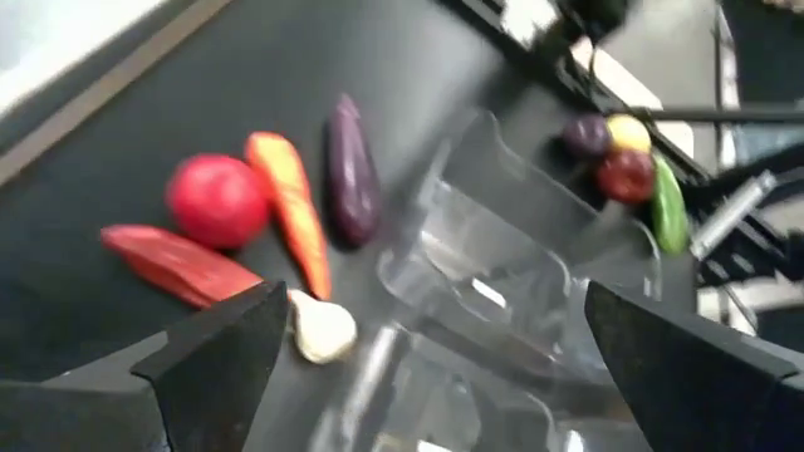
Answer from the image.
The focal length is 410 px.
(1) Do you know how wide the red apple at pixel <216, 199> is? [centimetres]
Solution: 6.5
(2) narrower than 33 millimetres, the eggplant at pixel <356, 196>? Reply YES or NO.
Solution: NO
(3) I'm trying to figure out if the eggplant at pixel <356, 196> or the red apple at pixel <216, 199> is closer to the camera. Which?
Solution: red apple
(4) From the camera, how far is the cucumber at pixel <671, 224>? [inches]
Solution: 23.0
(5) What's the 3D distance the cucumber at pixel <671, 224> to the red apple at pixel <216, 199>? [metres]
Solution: 0.599
